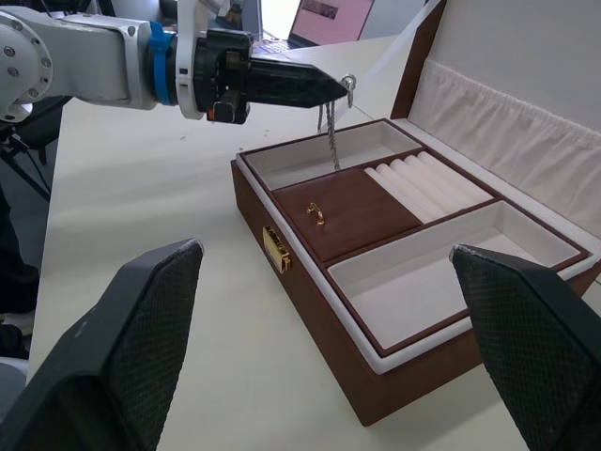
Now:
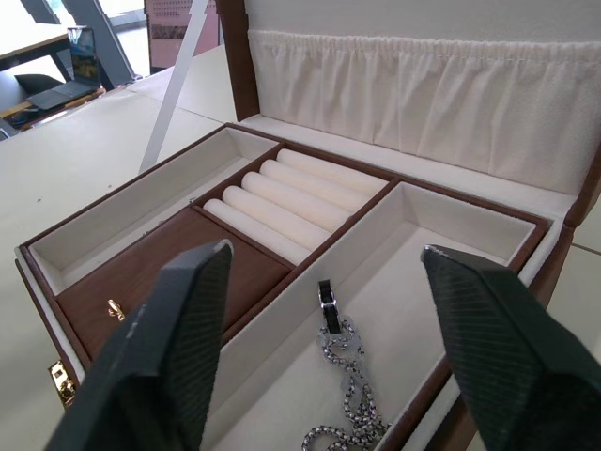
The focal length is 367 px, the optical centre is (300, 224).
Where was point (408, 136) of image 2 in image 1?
[517, 173]
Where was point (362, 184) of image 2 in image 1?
[474, 193]
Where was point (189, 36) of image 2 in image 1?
[388, 52]
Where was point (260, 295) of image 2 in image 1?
[401, 231]
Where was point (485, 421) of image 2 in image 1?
on the gripper
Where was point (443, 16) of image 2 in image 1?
[575, 106]
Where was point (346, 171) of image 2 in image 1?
[467, 181]
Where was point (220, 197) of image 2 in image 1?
[374, 168]
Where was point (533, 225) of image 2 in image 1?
[579, 252]
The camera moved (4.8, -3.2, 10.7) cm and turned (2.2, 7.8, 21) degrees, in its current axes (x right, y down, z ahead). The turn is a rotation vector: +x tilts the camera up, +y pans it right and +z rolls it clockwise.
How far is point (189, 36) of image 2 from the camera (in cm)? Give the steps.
In image 1: (388, 52)
Lens distortion: small
Corrected for the turn = (388, 52) rotated by (-2.2, -7.8, -21) degrees = (274, 60)
Parallax in x = 274 - 189 = 85 px
Pixels from centre = 274 - 300 = -26 px
Depth = (focal length · move right - pixels from centre · move ahead) / parallax = (367 · 4.8 - (-26) · 10.7) / 85 = (1761.6 - (-278.2)) / 85 = 2039.8 / 85 = 24.0 cm
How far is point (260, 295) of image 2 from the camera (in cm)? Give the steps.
In image 1: (401, 231)
Lens distortion: small
Corrected for the turn = (401, 231) rotated by (-2.2, -7.8, -21) degrees = (348, 218)
Parallax in x = 348 - 260 = 88 px
Pixels from centre = 348 - 300 = 48 px
Depth = (focal length · move right - pixels from centre · move ahead) / parallax = (367 · 4.8 - 48 · 10.7) / 88 = (1761.6 - 513.6) / 88 = 1248 / 88 = 14.2 cm
